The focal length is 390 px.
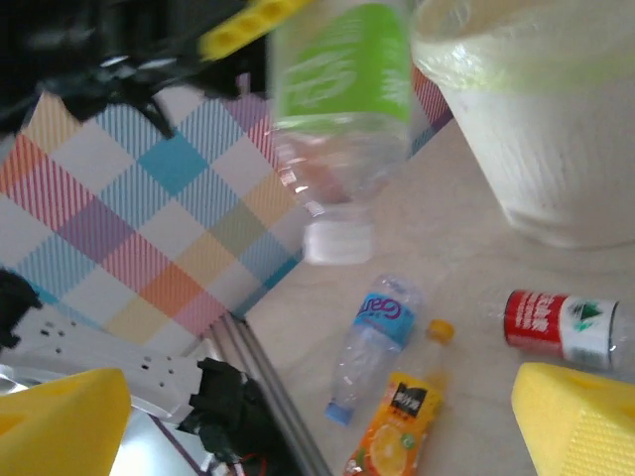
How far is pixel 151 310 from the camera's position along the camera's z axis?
29.18 inches

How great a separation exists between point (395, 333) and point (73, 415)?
0.440 metres

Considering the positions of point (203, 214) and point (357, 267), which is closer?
point (357, 267)

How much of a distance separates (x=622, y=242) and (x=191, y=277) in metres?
0.671

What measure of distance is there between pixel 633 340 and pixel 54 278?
0.773m

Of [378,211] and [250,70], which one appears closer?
[250,70]

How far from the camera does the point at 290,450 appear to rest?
50.4 cm

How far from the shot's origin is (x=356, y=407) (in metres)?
0.469

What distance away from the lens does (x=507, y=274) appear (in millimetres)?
503

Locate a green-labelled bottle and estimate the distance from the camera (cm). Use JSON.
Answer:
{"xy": [337, 89], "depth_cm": 15.8}

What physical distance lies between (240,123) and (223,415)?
1.586 feet

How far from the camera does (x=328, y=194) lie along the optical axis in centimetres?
17.8

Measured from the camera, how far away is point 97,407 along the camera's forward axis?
0.081m

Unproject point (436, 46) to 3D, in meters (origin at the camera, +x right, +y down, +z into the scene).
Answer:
(0.116, -0.182, 0.365)

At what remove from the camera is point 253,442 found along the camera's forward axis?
0.495 meters

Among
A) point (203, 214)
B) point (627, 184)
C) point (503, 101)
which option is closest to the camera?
point (503, 101)

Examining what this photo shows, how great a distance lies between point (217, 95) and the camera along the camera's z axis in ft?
0.696

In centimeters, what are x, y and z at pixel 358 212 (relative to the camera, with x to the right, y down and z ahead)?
(2.2, -1.3, 18.5)
